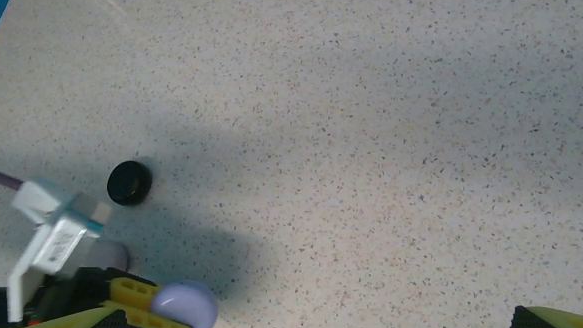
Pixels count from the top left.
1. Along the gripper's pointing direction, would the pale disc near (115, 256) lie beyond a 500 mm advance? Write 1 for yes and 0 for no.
0
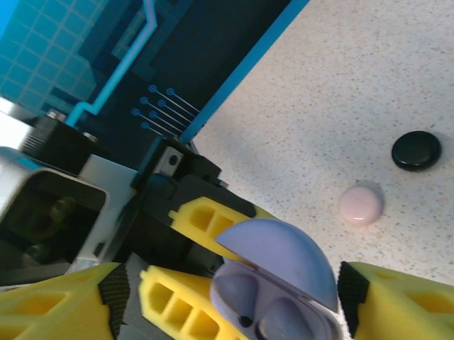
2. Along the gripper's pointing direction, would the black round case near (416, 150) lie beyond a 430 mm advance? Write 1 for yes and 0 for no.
0
